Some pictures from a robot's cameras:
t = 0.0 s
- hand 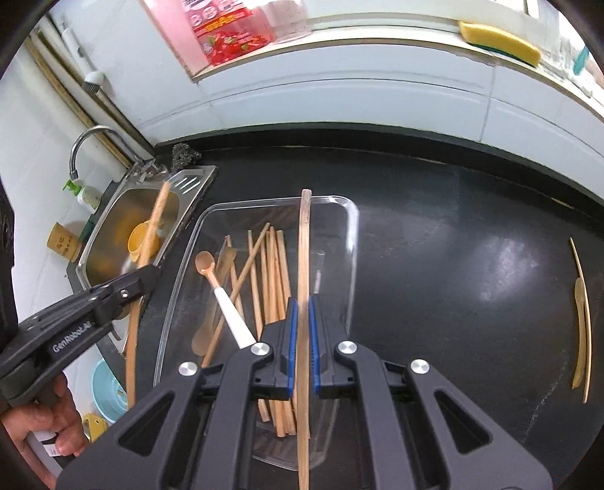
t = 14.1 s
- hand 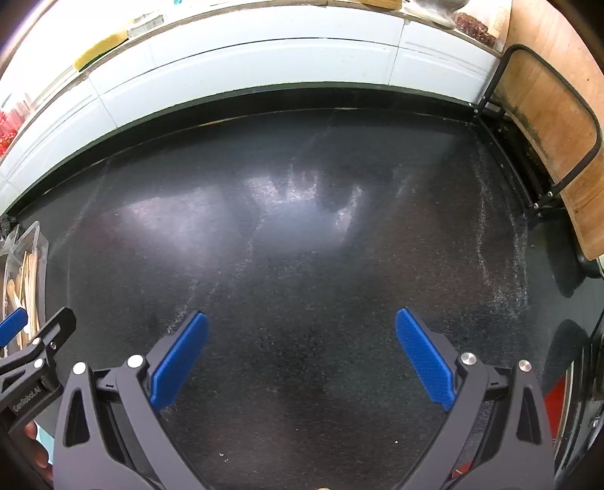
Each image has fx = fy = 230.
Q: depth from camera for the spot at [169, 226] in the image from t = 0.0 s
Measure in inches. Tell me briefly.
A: It's about 15.9 inches away.
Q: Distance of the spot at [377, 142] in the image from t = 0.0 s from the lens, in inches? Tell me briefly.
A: I'd say 12.1 inches.
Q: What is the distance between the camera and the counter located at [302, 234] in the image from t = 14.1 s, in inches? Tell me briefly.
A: Close to 9.1 inches.
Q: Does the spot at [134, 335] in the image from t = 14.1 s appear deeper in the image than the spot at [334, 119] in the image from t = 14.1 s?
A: No
